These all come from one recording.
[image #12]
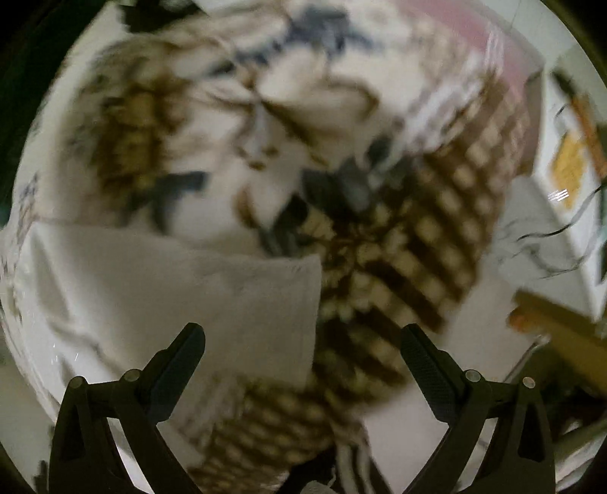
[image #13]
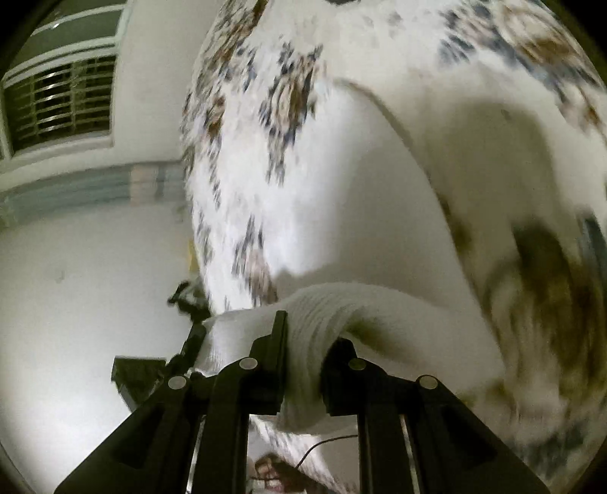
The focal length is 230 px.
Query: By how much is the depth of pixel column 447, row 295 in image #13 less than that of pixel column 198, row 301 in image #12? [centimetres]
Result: 5.0
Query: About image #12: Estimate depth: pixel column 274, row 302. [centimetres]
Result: 19.1
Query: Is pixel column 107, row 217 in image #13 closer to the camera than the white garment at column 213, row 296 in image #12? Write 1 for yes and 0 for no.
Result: 0
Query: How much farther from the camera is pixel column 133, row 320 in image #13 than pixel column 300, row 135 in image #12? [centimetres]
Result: 120.3
